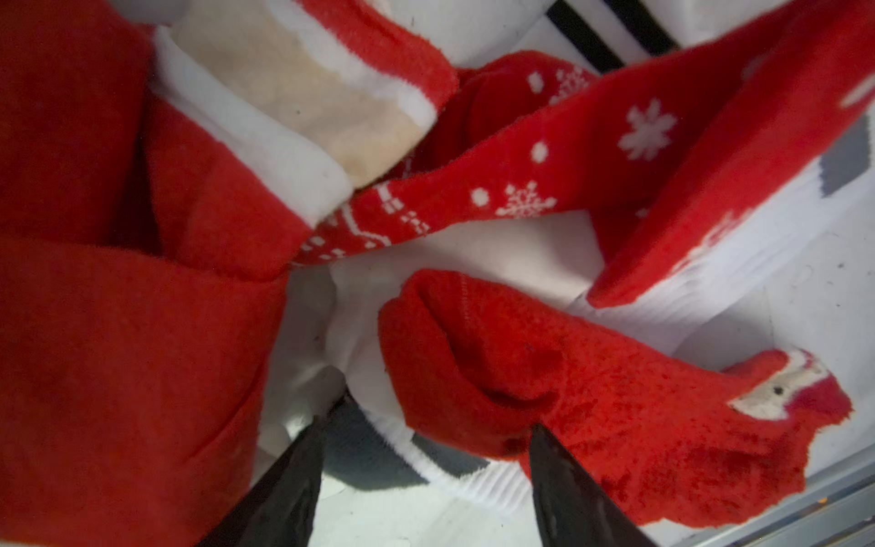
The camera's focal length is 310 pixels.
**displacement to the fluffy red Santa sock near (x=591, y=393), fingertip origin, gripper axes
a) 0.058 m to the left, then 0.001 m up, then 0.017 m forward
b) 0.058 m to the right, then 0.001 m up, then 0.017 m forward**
b)

